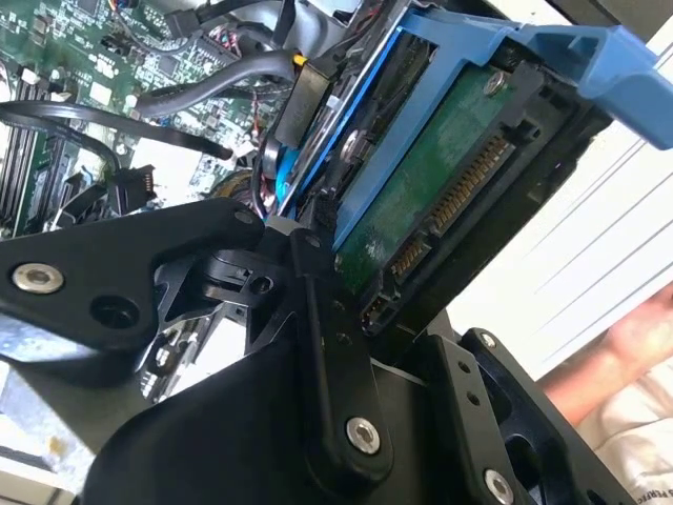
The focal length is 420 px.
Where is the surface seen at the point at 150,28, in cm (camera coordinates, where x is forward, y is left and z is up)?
(27.9, 12.5, 15.1)

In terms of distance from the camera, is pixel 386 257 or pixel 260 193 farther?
pixel 260 193

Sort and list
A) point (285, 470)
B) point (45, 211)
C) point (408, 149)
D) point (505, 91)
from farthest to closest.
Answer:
point (45, 211), point (408, 149), point (505, 91), point (285, 470)

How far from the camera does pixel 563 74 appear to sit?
8.3 cm

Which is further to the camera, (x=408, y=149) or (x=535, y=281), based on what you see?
(x=535, y=281)

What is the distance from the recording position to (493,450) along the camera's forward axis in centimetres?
7.4

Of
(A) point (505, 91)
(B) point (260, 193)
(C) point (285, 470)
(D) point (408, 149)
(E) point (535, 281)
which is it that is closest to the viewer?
(C) point (285, 470)

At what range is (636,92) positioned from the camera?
68 mm

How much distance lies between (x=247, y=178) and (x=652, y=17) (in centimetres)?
21.3

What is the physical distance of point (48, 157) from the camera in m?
0.318

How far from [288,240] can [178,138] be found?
11.3 cm

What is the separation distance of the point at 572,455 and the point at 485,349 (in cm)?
3.1

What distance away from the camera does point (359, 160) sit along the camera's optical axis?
153mm

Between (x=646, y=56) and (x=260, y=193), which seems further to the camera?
(x=260, y=193)

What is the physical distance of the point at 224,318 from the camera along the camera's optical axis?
0.221 metres

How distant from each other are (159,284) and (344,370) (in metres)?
0.045

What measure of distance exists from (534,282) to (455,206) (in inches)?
13.97

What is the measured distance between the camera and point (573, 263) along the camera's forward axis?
38.8 centimetres

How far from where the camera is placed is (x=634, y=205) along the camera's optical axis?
1.160ft

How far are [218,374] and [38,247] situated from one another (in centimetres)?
3.6

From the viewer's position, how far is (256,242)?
0.111m

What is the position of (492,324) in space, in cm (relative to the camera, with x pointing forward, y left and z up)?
(43.3, -16.4, -7.6)

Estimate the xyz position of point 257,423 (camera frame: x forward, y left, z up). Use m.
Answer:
(0.065, 0.012, -0.027)
